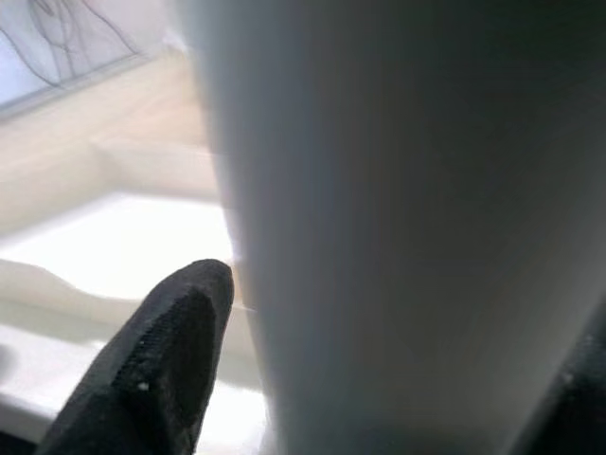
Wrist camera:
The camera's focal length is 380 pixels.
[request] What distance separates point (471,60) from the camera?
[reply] 66 mm
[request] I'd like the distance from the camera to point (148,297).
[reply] 81 mm
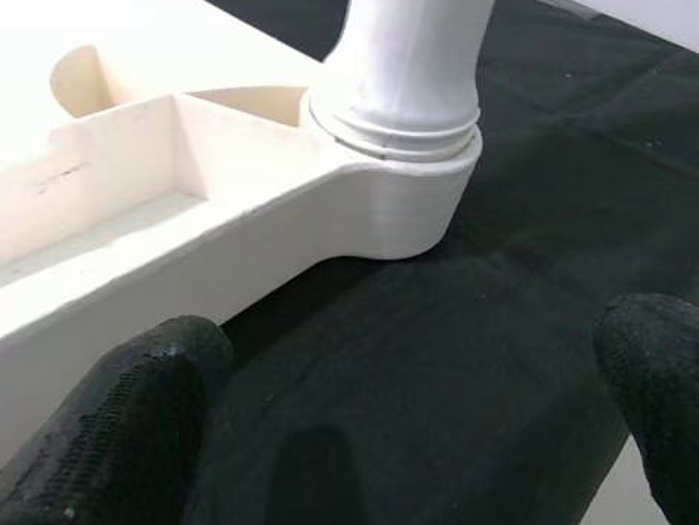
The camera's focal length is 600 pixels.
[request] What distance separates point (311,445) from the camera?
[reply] 147 mm
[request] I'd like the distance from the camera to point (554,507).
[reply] 148 mm
